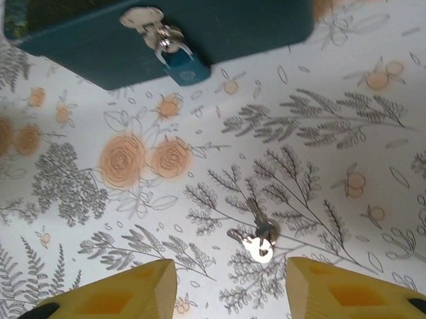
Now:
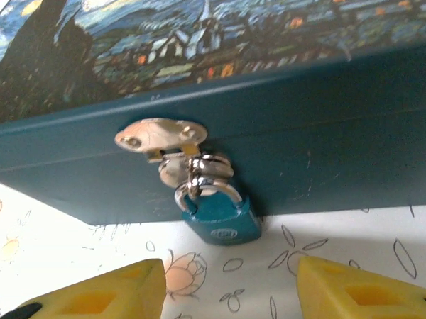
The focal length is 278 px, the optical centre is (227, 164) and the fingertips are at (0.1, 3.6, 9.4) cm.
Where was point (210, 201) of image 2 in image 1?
[176, 55]
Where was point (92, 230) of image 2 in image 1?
[111, 93]
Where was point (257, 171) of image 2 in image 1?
[196, 34]
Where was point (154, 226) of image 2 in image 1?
[148, 82]
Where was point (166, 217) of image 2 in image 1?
[154, 74]
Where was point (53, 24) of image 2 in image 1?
out of view
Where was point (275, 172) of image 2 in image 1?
[206, 33]
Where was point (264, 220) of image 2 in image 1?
[211, 67]
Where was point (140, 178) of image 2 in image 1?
[135, 46]
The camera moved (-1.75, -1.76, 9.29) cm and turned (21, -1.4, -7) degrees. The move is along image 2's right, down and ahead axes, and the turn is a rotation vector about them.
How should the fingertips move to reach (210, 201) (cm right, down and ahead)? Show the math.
In image 1: (176, 55)
Lens distortion: small
Without the rotation = (176, 55) rotated by (-21, 1.4, 7) degrees = (193, 157)
Disparity in y = 157 - 201 = -44 px
Pixels from centre = 157 - 164 = -7 px
Depth = (focal length * move down - pixels from centre * move ahead) / disparity = (278 * (-1.76) - (-7) * 9.29) / (-44) = (-489.28 - (-65.03)) / (-44) = -424.25 / (-44) = 9.6 cm
Right of the camera = (x - centre x) * depth / focal length = (210 - 227) * 9.6 / 278 = -0.6 cm
Down from the camera = (y - centre y) * depth / focal length = (201 - 164) * 9.6 / 278 = 1.3 cm
Offset = (right, down, depth) - fingertips = (-0.6, 1.3, 9.6) - (0.1, 3.6, 9.4) = (-0.7, -2.3, 0.2) cm
Between the fingers? no
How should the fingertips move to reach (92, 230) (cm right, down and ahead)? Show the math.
In image 1: (111, 93)
Lens distortion: small
Without the rotation = (111, 93) rotated by (-21, 1.4, 7) degrees = (126, 184)
Disparity in y = 184 - 230 = -46 px
Pixels from centre = 184 - 164 = 20 px
Depth = (focal length * move down - pixels from centre * move ahead) / disparity = (278 * (-1.76) - 20 * 9.29) / (-46) = (-489.28 - 185.8) / (-46) = -675.08 / (-46) = 14.7 cm
Right of the camera = (x - centre x) * depth / focal length = (92 - 227) * 14.7 / 278 = -7.1 cm
Down from the camera = (y - centre y) * depth / focal length = (230 - 164) * 14.7 / 278 = 3.5 cm
Offset = (right, down, depth) - fingertips = (-7.1, 3.5, 14.7) - (0.1, 3.6, 9.4) = (-7.2, -0.1, 5.3) cm
Between the fingers? no
